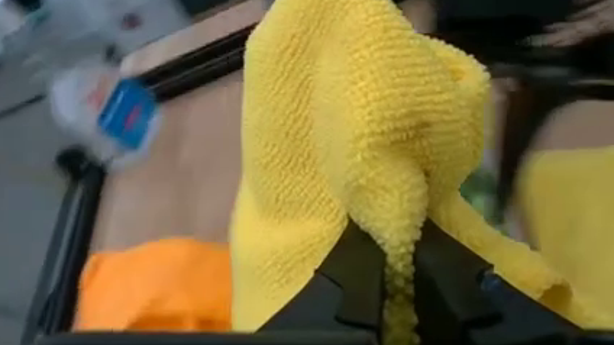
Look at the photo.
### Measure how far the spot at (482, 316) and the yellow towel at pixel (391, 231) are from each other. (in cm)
Just about 3.0 centimetres.

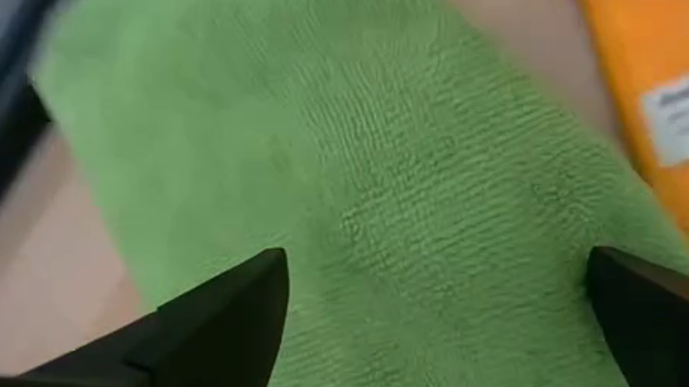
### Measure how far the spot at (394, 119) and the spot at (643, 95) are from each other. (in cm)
Just about 6.8 centimetres.

